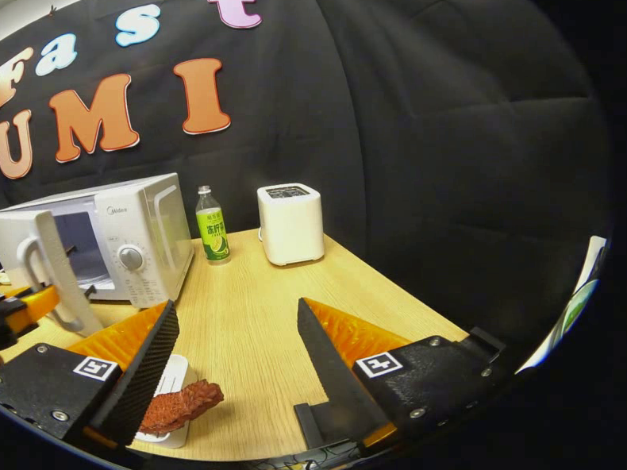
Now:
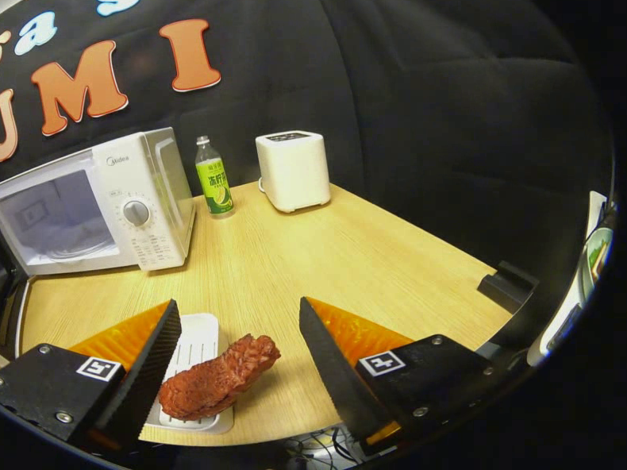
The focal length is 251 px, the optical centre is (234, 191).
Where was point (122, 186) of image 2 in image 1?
[120, 233]
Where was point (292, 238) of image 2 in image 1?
[278, 291]
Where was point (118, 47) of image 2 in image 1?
[133, 82]
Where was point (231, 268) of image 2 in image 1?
[215, 317]
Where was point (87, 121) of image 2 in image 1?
[99, 154]
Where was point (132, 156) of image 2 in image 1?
[131, 208]
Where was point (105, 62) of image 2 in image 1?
[120, 96]
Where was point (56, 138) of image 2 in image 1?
[69, 166]
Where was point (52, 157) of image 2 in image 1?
[61, 188]
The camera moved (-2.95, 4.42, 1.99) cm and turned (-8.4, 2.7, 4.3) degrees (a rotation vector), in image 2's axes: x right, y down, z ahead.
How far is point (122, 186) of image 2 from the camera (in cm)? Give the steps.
Match in image 1: (120, 233)
Lens distortion: too large to triangulate
Depth ≈ 34.5 cm
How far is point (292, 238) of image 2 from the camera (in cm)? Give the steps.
Match in image 1: (278, 291)
Lens distortion: too large to triangulate
Depth ≈ 41.9 cm
